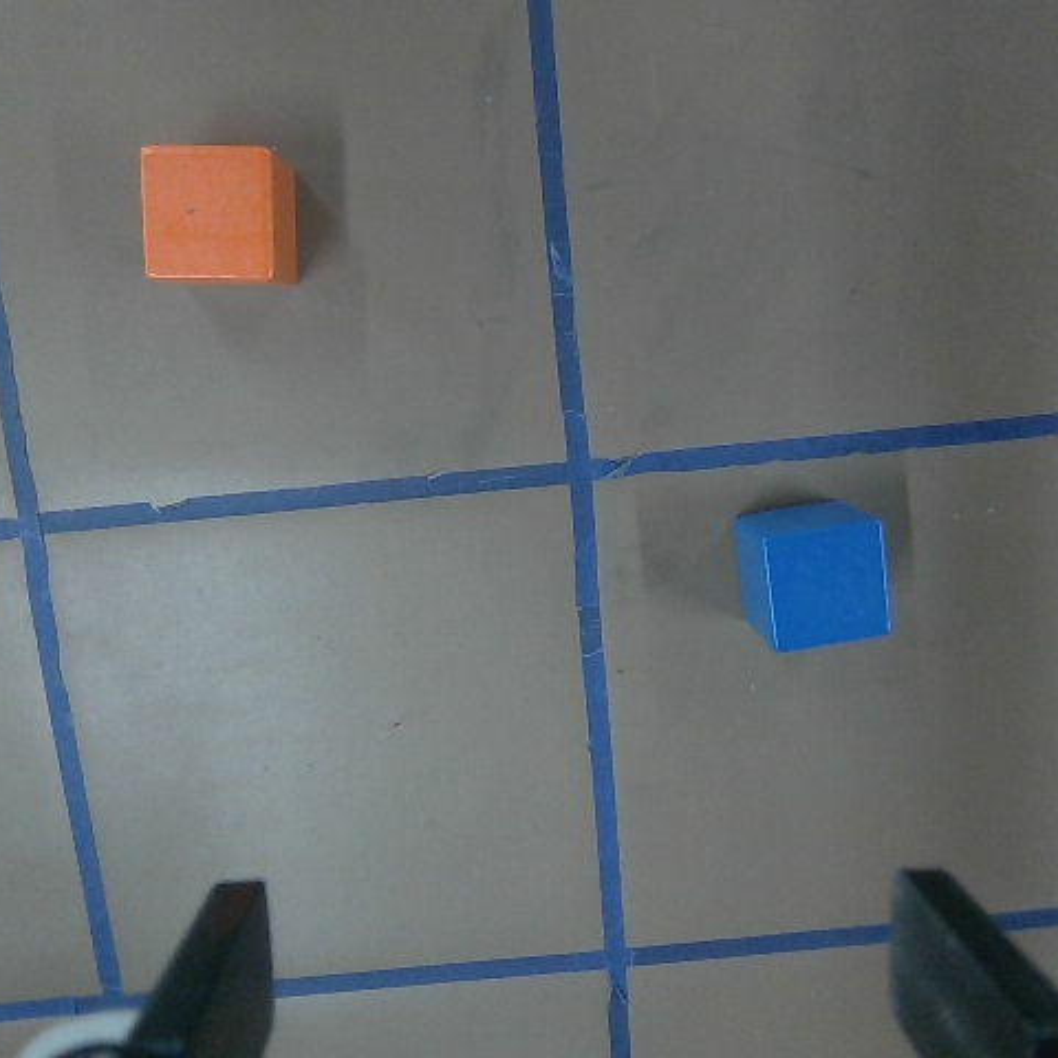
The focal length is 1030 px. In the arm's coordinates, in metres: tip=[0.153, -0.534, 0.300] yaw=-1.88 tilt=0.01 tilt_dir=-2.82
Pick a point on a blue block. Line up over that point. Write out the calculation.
Blue block: at (814, 574)
Spot straight below the gripper: (523, 578)
Gap right in the picture: about 0.115 m
Gap up in the picture: about 0.007 m
Picture right, in the arm's axes = (cos(yaw), sin(yaw)) = (cos(-1.88), sin(-1.88)) = (-0.304, -0.953)
Picture up, in the arm's axes = (-sin(yaw), cos(yaw)) = (0.953, -0.304)
Move = gap right * picture right + gap up * picture up = 0.115 * (-0.304, -0.953) + 0.007 * (0.953, -0.304) = (-0.028, -0.112) m
Target = tip + move = (0.153, -0.534) + (-0.028, -0.112) = (0.125, -0.646) m
Distance to move = sqrt((-0.028)^2 + (-0.112)^2) = 0.115 m
Lined up to begin with (within 0.02 m)? 0.115 >= 0.02, so no
